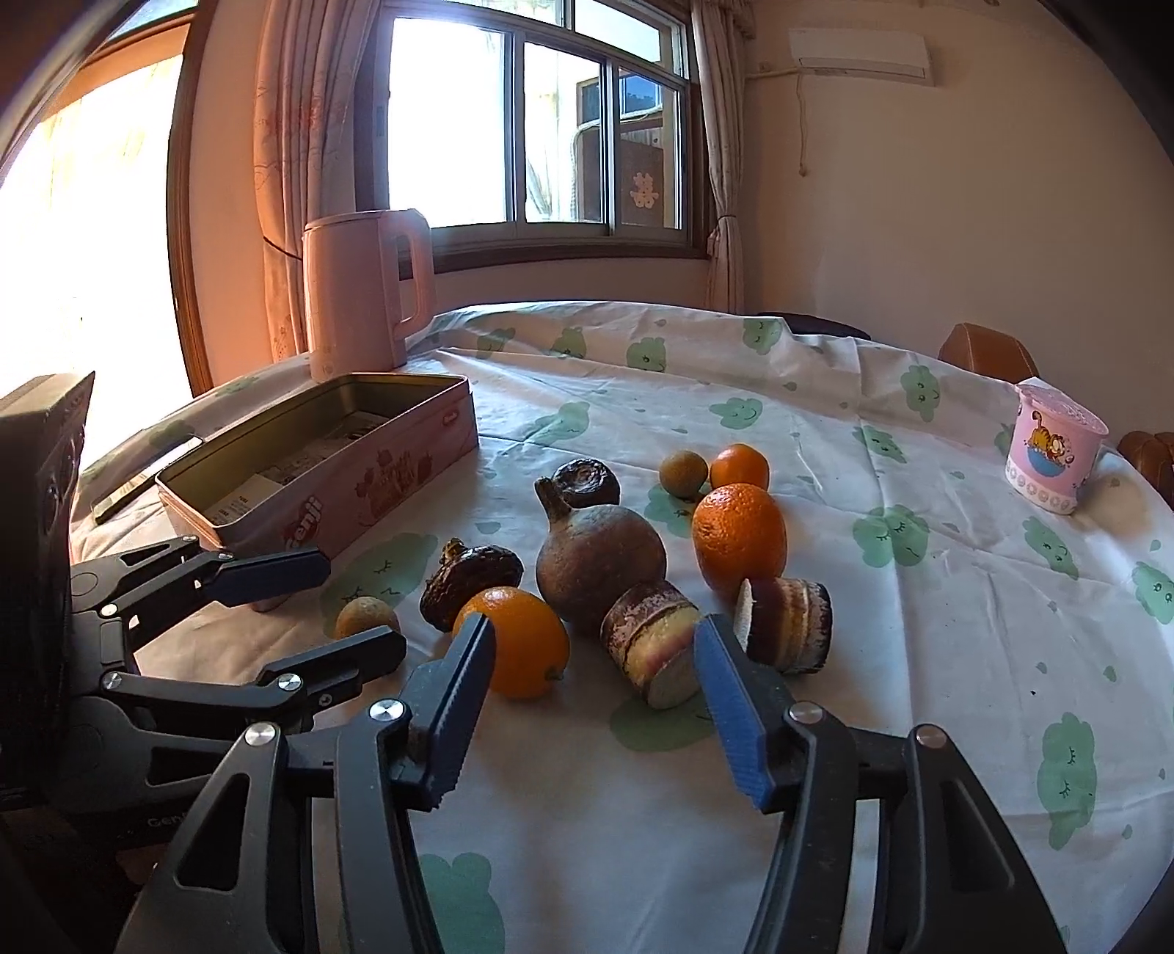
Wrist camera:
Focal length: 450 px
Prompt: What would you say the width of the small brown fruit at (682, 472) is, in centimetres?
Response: 2.5

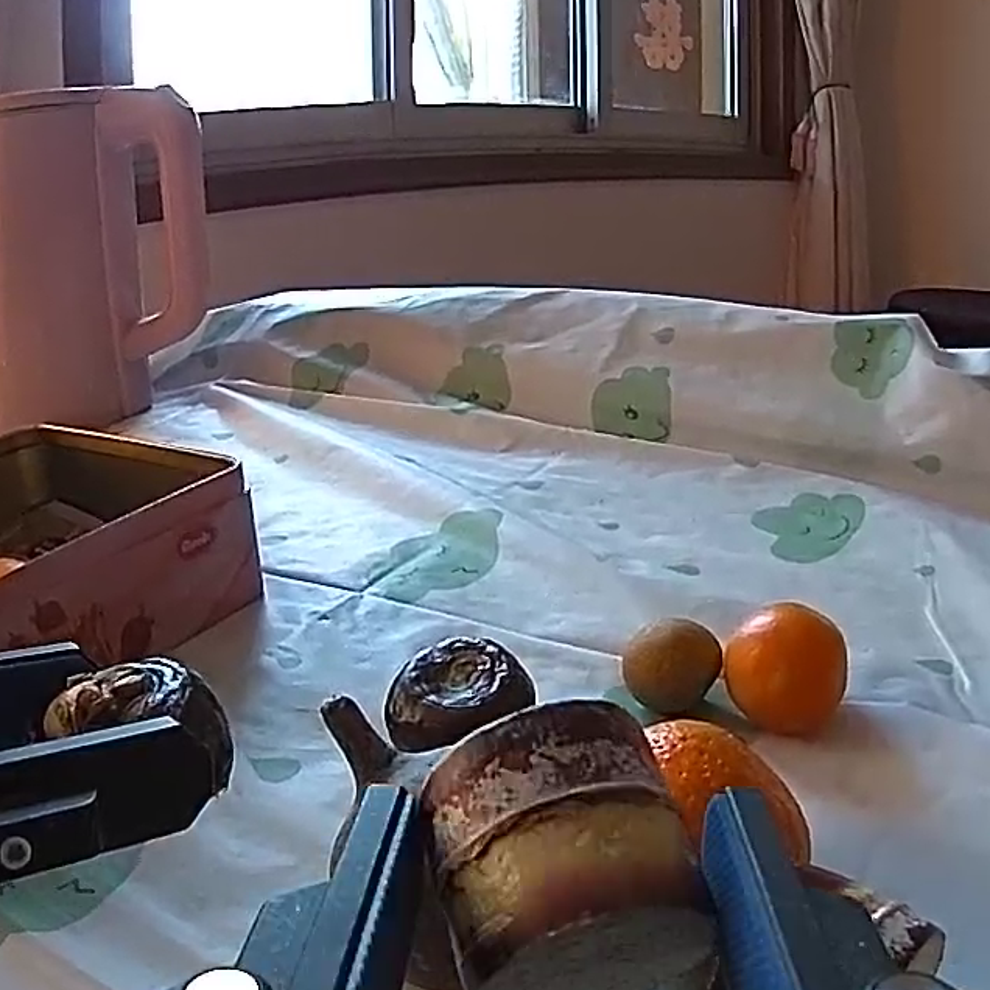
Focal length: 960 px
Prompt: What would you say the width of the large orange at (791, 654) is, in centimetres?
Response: 3.2

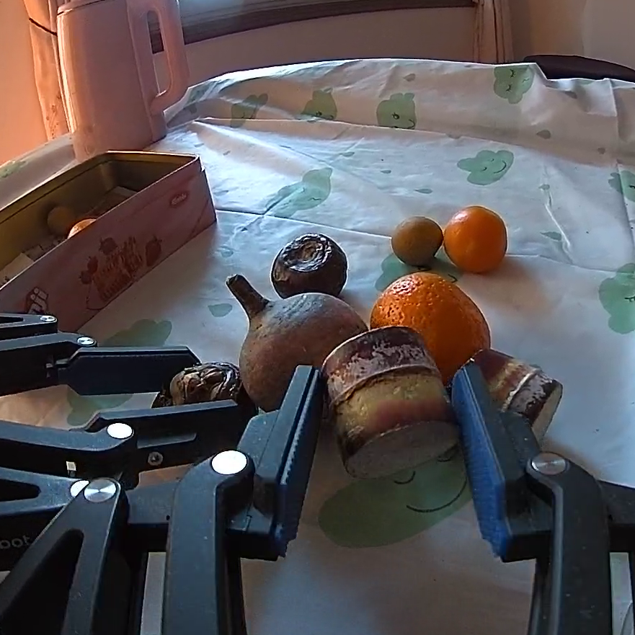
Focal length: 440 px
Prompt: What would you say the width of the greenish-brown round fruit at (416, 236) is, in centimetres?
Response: 2.4

